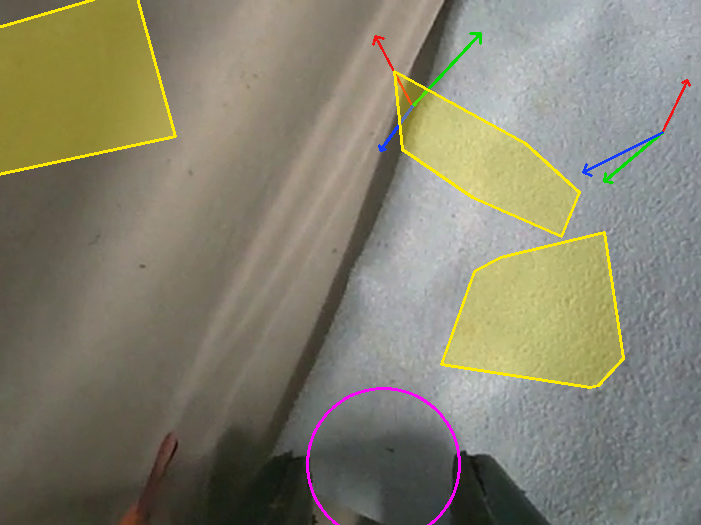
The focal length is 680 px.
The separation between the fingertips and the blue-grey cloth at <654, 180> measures 6.0 cm.
